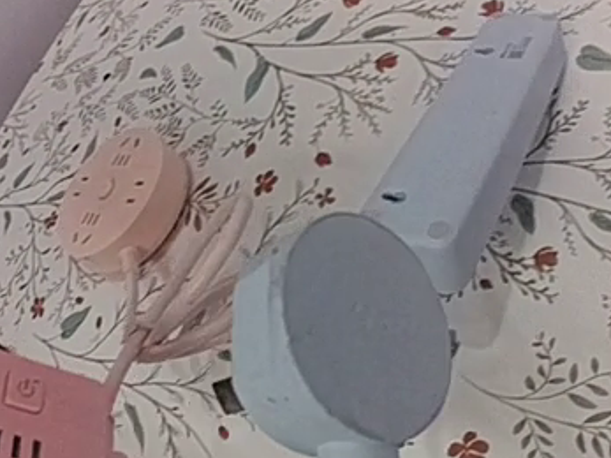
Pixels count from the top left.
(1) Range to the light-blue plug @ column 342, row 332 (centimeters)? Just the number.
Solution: 8.9
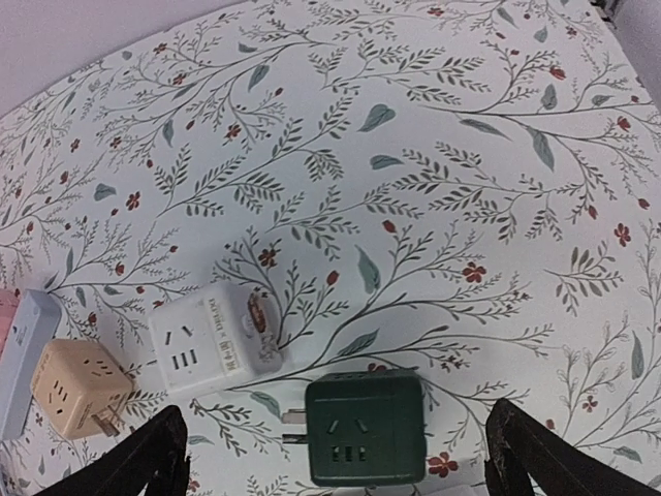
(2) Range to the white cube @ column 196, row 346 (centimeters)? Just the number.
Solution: 17.3
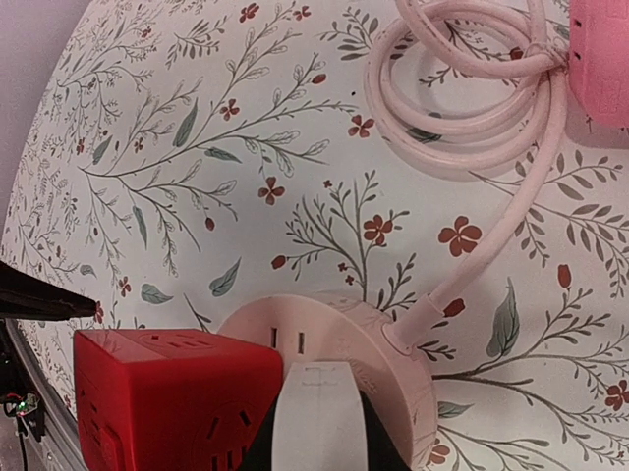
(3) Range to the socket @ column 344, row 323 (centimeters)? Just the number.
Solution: 10.4
